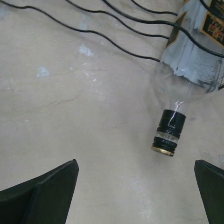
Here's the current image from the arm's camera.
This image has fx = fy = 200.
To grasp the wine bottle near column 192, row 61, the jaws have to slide right.
